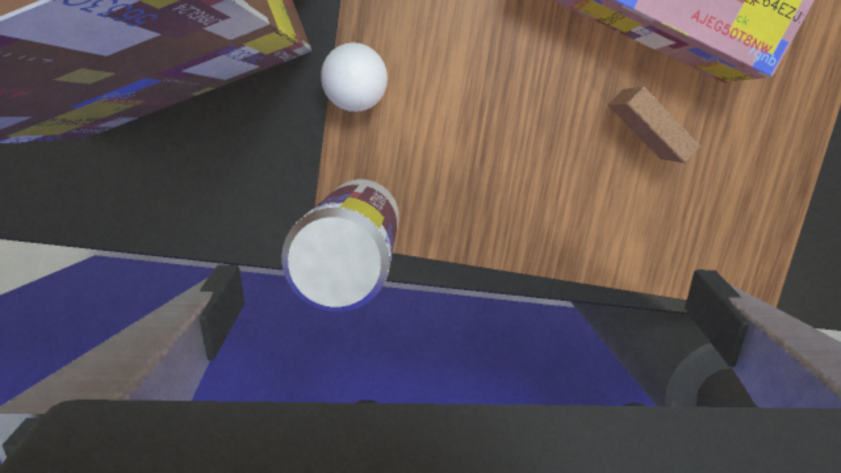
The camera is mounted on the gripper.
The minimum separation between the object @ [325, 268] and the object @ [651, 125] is 16 cm.
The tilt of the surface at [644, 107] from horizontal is 1°.
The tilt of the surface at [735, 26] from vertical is 90°.
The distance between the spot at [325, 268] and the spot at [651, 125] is 23 cm.
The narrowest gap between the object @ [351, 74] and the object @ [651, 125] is 15 cm.
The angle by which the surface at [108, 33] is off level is 90°.
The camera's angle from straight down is 12°.
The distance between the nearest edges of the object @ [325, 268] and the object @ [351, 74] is 5 cm.
